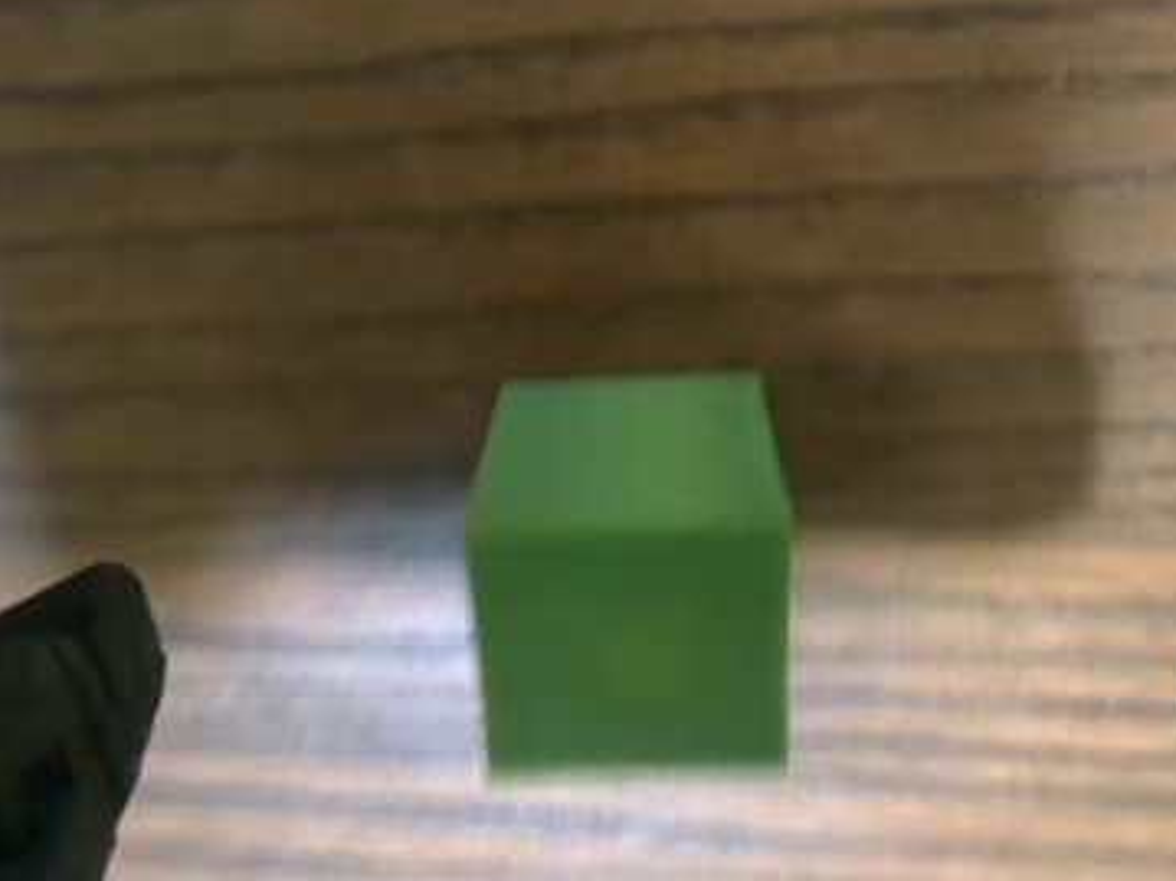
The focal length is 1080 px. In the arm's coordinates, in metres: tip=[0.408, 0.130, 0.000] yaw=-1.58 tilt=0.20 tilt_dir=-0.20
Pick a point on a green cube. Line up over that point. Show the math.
Green cube: at (630, 571)
Where the gripper would land: (673, 631)
Gap right in the image ≈ -0.004 m
Gap up in the image ≈ 0.012 m
Image right, in the arm's axes = (cos(yaw), sin(yaw)) = (cos(-1.58), sin(-1.58)) = (-0.009, -1.000)
Image up, in the arm's axes = (-sin(yaw), cos(yaw)) = (1.000, -0.009)
Move = gap right · image right + gap up · image up = -0.004 · (-0.009, -1.000) + 0.012 · (1.000, -0.009) = (0.012, 0.004) m
Goal = tip + move = (0.408, 0.130) + (0.012, 0.004) = (0.420, 0.134) m
Distance to move = √(0.012² + 0.004²) = 0.013 m
Lined up already (within 0.02 m)? 0.013 < 0.02, so yes
